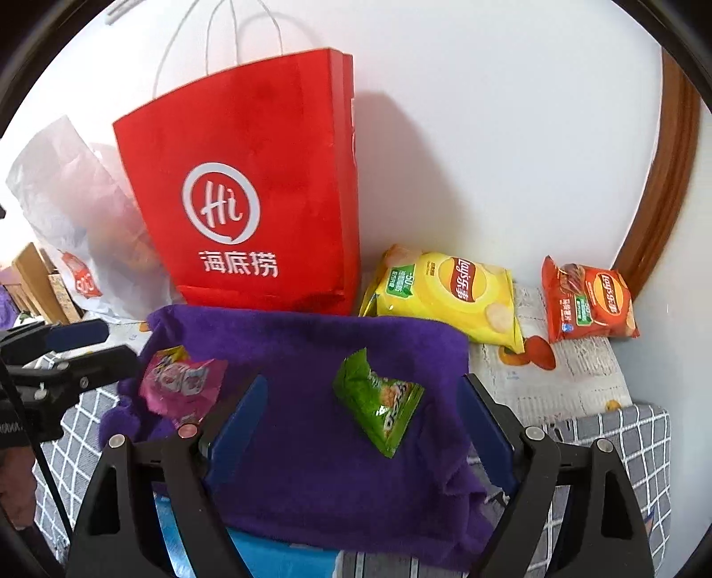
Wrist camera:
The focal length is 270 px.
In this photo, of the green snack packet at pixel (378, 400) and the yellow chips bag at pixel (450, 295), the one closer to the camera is the green snack packet.
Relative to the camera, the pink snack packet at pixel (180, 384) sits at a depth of 17.5 centimeters.
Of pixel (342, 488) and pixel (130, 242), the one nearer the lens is pixel (342, 488).
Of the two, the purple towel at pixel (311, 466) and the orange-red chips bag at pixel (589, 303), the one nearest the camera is the purple towel.
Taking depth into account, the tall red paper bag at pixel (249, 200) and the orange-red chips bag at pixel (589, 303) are 41.8 centimeters apart.
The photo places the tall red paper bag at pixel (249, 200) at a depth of 20.3 centimeters.
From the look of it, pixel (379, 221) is 33.3 centimeters from the camera.
